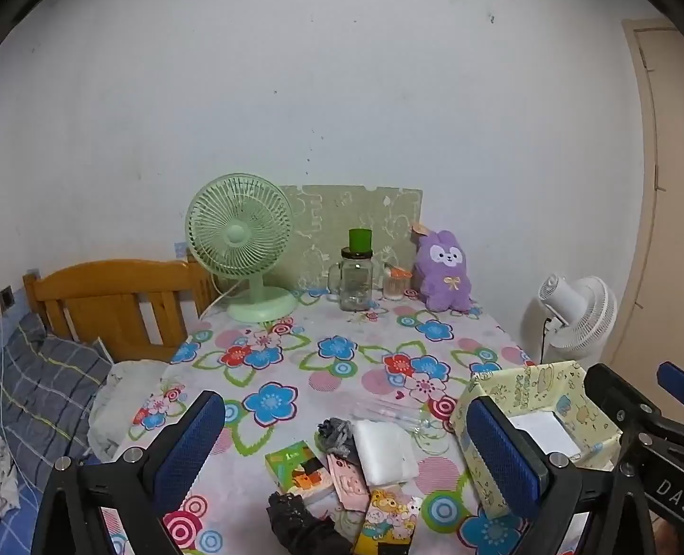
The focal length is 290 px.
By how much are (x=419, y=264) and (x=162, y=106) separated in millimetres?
839

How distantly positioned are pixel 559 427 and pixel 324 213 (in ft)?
2.273

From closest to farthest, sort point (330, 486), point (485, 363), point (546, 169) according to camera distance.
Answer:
point (330, 486) → point (485, 363) → point (546, 169)

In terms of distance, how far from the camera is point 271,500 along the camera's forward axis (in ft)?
0.676

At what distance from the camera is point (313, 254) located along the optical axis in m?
0.778

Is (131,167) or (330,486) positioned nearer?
(330,486)

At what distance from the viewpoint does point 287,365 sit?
48.0 cm

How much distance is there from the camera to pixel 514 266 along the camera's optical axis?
2.689 feet

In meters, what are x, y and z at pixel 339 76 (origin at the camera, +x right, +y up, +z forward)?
(-0.006, 0.519, 0.620)

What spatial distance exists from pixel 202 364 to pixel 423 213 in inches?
25.36

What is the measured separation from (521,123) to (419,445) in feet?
2.920

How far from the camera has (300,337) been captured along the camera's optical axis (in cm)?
56.9

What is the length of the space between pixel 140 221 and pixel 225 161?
313 millimetres

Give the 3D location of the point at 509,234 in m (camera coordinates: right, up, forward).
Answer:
(0.510, 0.145, 0.785)

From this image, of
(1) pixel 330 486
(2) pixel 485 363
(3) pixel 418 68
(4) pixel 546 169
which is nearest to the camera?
(1) pixel 330 486

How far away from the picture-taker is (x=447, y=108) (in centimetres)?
65.7

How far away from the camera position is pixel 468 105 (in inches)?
25.73

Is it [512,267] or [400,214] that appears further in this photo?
[512,267]

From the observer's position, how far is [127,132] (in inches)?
23.62

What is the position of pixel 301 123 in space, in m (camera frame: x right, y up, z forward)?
(-0.102, 0.391, 0.659)

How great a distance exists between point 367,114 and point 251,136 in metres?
0.295

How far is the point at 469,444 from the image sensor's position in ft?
0.905

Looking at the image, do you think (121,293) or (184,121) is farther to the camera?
(121,293)
